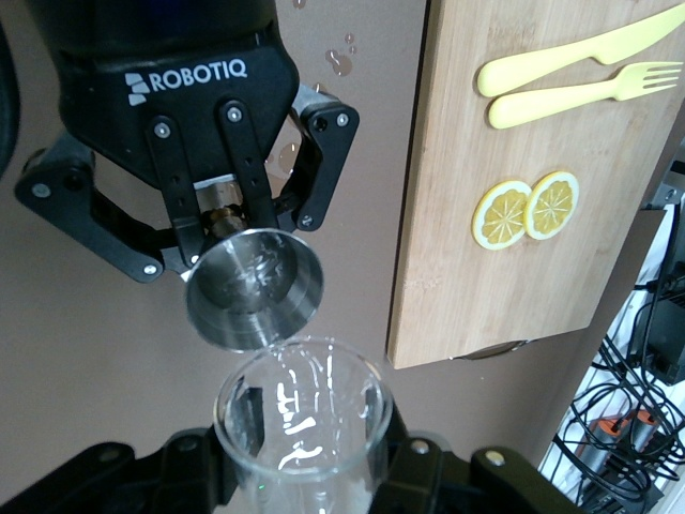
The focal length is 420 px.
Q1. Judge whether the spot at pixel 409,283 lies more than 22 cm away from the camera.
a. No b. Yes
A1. b. Yes

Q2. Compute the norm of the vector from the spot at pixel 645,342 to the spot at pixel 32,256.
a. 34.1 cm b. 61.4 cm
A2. b. 61.4 cm

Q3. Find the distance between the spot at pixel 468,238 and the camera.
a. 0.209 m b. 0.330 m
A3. b. 0.330 m

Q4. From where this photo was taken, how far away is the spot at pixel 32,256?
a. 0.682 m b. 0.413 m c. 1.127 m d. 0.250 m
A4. d. 0.250 m

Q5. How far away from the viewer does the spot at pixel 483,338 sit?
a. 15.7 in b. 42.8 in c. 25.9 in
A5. a. 15.7 in

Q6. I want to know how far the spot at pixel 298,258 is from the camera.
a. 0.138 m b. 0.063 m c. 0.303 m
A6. a. 0.138 m

